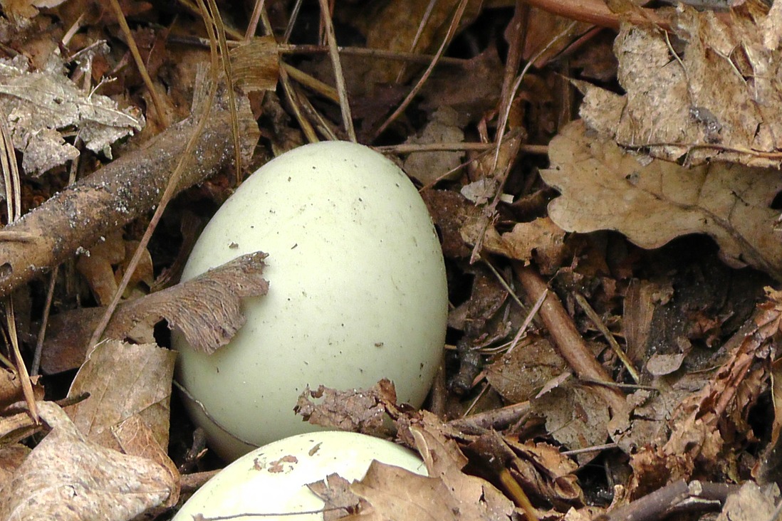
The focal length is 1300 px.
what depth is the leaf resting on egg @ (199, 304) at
0.232 m
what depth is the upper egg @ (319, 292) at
0.227 m
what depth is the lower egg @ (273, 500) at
0.196 m
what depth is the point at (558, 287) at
0.257 m
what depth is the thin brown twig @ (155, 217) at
0.242 m
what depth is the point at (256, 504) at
0.196 m
